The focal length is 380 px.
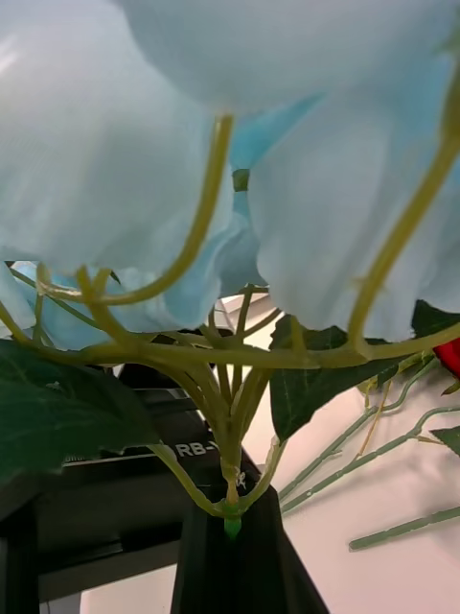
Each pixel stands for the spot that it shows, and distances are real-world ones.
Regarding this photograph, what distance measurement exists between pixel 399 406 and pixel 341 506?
0.382 ft

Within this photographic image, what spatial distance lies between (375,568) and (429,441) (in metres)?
0.119

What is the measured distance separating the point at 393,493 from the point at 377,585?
0.234ft

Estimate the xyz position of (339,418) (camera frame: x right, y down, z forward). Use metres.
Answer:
(0.120, 0.116, 0.395)

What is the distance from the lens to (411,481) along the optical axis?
1.060ft

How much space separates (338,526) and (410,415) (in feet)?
0.416

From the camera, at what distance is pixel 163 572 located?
0.345m

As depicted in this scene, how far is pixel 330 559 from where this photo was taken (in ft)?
0.992

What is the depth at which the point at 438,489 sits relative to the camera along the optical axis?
310 millimetres

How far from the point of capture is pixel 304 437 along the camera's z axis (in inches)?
15.54

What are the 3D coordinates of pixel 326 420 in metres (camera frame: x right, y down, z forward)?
(0.107, 0.119, 0.399)

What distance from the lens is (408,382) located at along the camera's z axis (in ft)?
1.281

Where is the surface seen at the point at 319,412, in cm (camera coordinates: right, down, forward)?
(10.3, 11.3, 41.1)

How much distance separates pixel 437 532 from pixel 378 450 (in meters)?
0.079

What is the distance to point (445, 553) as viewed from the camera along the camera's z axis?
278 millimetres

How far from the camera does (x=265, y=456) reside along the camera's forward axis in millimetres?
395

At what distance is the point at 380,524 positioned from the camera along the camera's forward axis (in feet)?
1.008

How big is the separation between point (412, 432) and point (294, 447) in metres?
0.115
